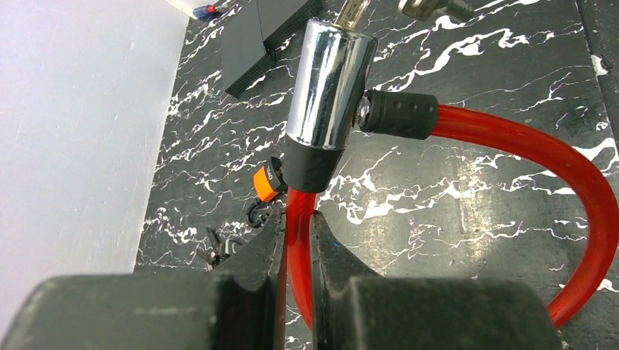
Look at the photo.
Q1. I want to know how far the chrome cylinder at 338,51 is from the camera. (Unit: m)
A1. 0.098m.

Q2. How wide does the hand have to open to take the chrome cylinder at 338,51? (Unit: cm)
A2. 2.2cm.

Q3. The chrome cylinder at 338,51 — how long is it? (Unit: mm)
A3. 39mm.

